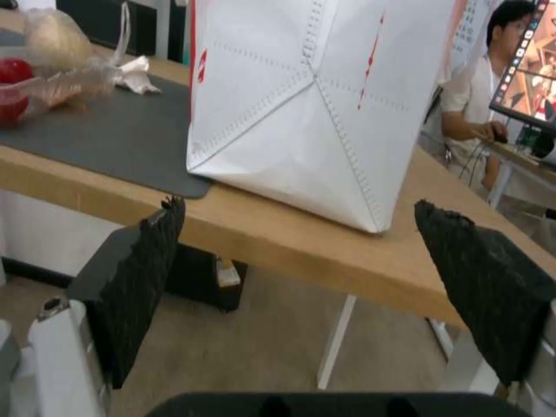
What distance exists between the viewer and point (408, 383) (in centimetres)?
123.2

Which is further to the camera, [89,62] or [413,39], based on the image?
[89,62]

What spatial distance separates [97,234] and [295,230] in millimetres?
1155

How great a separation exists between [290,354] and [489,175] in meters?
1.214

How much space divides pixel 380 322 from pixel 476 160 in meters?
0.807

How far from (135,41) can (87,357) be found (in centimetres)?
82.4

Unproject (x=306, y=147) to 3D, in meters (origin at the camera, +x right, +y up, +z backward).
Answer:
(0.026, 0.042, -0.259)

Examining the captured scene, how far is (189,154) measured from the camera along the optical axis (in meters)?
0.283

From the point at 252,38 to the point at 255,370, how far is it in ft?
3.479

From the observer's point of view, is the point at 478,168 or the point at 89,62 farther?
the point at 478,168

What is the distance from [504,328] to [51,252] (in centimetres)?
148.4

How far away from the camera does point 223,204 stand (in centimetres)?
26.5

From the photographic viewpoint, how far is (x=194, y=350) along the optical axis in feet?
3.652

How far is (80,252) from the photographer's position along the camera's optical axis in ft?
3.810

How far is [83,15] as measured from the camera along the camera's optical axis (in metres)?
0.719

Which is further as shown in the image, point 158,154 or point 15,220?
point 15,220

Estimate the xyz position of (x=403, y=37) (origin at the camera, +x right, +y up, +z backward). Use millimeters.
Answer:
(104, 107, -232)

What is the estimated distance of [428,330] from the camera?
59.84 inches

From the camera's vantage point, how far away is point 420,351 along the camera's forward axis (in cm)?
138.7

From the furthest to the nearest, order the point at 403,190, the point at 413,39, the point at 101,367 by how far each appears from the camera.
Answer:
the point at 403,190 > the point at 413,39 > the point at 101,367

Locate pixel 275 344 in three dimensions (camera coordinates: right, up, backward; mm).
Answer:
(-10, -446, -1229)

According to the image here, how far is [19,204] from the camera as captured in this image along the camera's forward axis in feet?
3.600

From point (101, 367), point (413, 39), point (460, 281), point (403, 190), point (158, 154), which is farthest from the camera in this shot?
point (403, 190)
